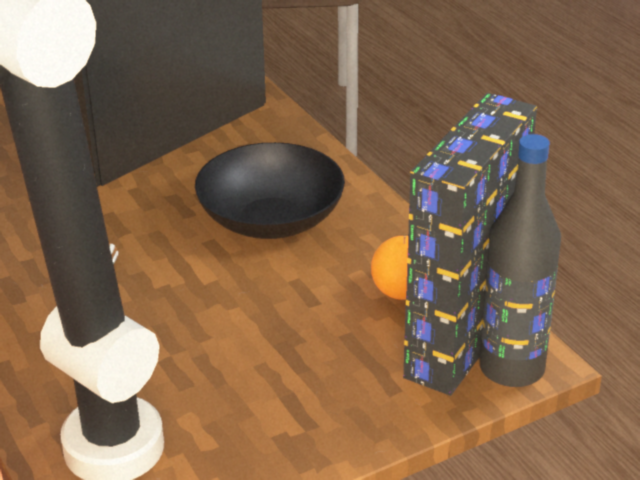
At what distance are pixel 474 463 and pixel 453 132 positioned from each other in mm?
1253

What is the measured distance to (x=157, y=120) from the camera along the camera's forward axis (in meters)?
1.848

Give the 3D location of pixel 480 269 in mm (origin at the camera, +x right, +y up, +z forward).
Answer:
(175, -32, 1425)

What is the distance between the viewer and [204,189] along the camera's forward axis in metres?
1.746

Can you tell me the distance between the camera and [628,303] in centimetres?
289.8

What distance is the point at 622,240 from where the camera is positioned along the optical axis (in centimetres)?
309.1

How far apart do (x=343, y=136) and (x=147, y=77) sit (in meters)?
1.716

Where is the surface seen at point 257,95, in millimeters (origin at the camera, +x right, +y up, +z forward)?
(-95, 219, 1980)

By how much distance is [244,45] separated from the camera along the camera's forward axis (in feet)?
6.280

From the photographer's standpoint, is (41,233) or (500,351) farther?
(500,351)

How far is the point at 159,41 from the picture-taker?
1788 millimetres

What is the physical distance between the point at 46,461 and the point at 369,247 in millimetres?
521

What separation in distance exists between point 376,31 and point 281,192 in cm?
227.5

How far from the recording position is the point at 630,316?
2.861 metres

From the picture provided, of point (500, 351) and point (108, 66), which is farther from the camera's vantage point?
point (108, 66)

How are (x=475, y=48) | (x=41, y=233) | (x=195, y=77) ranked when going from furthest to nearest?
(x=475, y=48)
(x=195, y=77)
(x=41, y=233)

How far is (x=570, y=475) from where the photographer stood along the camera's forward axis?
2.477 meters

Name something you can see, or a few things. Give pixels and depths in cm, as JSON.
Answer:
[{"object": "bottle", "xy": [521, 276], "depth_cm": 138.7}]
